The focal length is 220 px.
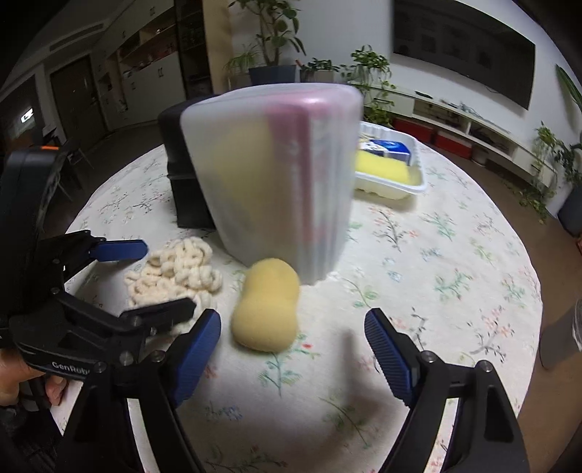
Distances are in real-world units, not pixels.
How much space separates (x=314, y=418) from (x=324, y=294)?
0.286 ft

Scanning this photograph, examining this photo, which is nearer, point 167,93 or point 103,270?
point 103,270

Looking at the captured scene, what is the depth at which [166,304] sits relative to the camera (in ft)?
0.392

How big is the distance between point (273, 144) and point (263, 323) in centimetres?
8.9

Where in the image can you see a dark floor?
(514, 207)

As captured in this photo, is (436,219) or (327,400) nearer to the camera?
(327,400)

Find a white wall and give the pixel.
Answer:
(367, 39)

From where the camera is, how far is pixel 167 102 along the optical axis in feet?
6.933

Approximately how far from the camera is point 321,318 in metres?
0.147

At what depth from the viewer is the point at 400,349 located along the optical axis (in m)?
0.068

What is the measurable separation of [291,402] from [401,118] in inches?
78.18

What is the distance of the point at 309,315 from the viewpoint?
15.0 cm

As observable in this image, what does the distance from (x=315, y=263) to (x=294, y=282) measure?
0.028m

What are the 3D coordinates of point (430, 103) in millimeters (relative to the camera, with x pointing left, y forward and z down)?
(-1044, 1158, -1130)

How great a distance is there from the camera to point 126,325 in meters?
0.088

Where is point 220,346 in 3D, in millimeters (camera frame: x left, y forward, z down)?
(48, 135, 63)

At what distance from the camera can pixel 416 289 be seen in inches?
6.15

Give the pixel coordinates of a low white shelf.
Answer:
(469, 125)

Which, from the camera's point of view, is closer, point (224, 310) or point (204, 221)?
point (224, 310)

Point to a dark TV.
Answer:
[465, 50]

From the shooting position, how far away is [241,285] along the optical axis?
0.548 ft

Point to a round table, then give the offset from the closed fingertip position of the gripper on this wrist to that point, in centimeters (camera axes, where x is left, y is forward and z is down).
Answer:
(454, 254), offset (-15.7, 4.6, -3.4)

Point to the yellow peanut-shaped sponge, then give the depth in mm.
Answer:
(267, 309), 115 mm
